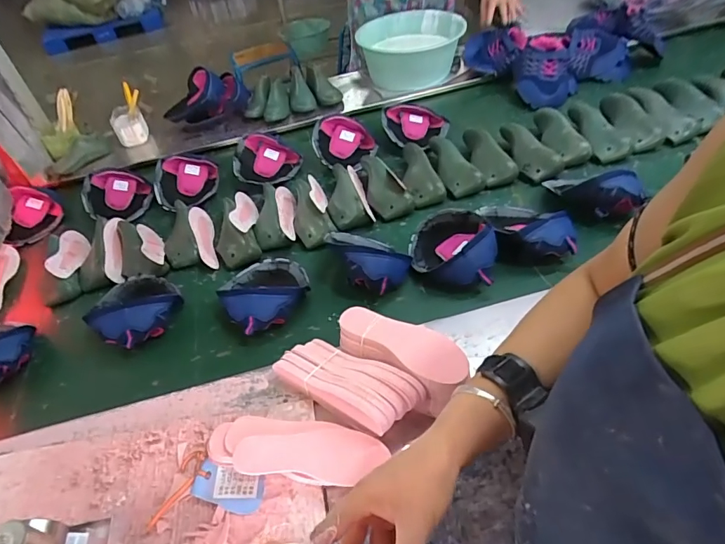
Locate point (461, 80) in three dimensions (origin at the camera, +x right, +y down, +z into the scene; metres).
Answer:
(0.311, -0.608, 1.458)

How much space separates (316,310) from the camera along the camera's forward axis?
0.797 metres

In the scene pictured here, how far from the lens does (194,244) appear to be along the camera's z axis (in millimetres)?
910

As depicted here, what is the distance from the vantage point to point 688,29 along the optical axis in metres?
1.521

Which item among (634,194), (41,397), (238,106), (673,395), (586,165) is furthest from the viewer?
(238,106)

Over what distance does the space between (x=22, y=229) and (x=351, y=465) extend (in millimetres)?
1063

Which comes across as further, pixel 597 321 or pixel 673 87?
pixel 673 87

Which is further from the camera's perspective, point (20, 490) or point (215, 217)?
point (215, 217)

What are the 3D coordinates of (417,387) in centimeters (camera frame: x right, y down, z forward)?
(6.7, 14.4, 55.5)

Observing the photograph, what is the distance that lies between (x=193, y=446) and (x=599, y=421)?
52.0 cm

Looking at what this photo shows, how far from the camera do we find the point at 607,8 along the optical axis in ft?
4.888

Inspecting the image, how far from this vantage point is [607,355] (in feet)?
0.827

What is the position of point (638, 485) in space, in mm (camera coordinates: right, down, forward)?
(127, 99, 209)

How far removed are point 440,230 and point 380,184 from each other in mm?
193

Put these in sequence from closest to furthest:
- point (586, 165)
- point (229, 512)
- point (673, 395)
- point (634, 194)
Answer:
point (673, 395) → point (229, 512) → point (634, 194) → point (586, 165)

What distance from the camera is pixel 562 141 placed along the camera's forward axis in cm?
104.3

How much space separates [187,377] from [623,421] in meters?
0.652

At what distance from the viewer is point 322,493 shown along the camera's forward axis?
1.748 ft

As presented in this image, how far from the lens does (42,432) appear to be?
0.633 metres

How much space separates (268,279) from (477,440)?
0.564 metres

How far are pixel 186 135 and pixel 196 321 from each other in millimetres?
815

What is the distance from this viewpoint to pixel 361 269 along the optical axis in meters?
0.759

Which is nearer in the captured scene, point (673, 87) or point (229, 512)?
point (229, 512)
